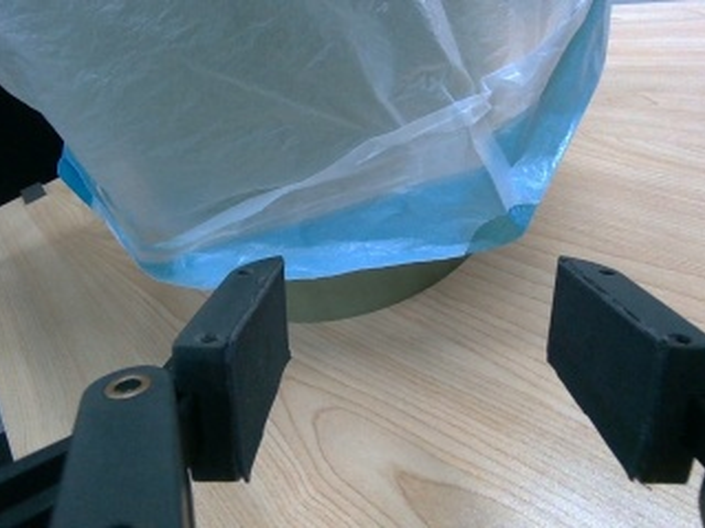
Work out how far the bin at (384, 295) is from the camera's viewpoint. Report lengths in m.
Along the camera's viewing axis, the bin at (384, 295) is 0.216 meters out.
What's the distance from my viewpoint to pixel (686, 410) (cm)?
The camera is separated from pixel (686, 410) by 6.7 centimeters.
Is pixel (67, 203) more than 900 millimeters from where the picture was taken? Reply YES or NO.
NO
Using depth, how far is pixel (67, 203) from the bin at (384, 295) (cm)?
The direct distance between pixel (67, 203) and the bin at (384, 295) works out to 36.8 centimeters.
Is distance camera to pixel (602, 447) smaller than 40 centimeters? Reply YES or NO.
YES
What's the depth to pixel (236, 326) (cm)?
The distance from the camera to pixel (236, 326) is 7.8 centimeters.
